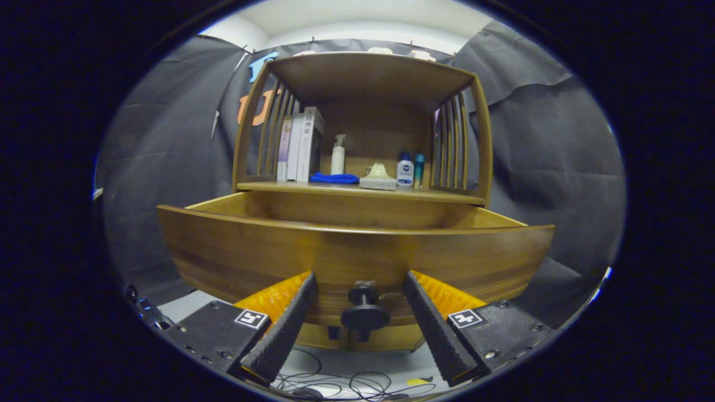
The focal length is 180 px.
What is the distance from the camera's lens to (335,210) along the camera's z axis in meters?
0.41

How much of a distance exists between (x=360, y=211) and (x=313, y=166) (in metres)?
0.26

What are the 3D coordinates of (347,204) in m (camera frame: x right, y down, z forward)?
(-0.033, 0.001, 0.404)

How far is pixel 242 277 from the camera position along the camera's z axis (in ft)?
0.46

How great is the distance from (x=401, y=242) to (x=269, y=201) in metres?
0.37

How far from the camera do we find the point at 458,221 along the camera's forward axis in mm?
376

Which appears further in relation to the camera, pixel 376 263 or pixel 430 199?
pixel 430 199

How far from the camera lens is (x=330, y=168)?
647 millimetres

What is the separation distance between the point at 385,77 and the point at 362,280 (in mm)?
556

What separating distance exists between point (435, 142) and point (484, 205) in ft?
1.28

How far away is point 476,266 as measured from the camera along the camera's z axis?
14.7 cm

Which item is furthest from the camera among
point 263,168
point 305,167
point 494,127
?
point 494,127

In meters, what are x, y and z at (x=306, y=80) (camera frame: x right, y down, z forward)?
(-0.172, -0.432, 0.399)

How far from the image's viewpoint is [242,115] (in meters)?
0.28

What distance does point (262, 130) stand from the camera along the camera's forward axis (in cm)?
39.7

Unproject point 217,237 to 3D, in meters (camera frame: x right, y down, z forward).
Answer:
(-0.145, 0.039, 0.132)

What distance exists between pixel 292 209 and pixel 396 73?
1.650ft

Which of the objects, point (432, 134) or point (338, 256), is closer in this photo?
point (338, 256)

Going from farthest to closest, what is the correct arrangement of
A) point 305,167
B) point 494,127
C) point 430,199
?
1. point 494,127
2. point 305,167
3. point 430,199

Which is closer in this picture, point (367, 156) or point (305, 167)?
point (305, 167)

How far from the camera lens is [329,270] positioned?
0.14 metres

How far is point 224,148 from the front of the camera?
0.79m

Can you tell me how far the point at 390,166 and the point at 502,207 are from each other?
0.64m
